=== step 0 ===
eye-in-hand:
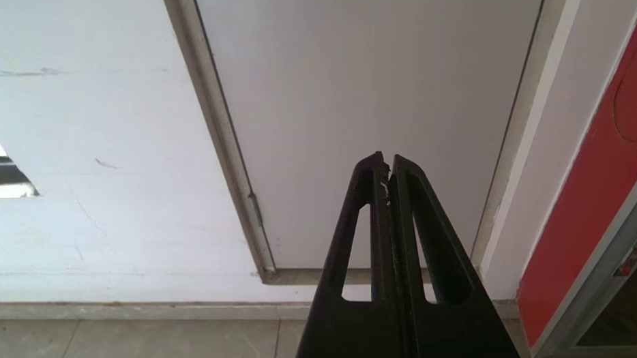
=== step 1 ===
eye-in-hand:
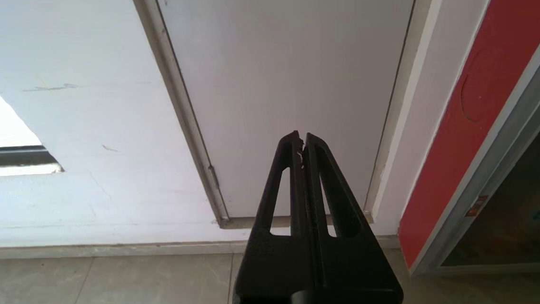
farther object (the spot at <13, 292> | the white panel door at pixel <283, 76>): the spot at <13, 292>
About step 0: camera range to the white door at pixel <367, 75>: 74.2 centimetres
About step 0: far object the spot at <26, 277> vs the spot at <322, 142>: the spot at <26, 277>
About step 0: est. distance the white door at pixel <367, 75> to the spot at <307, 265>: 59.3 centimetres
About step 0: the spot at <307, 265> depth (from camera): 116.6 centimetres
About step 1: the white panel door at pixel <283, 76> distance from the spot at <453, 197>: 50.0 centimetres
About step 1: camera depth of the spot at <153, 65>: 68.6 centimetres
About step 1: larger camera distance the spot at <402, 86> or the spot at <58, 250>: the spot at <58, 250>
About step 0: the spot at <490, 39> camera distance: 68.0 centimetres
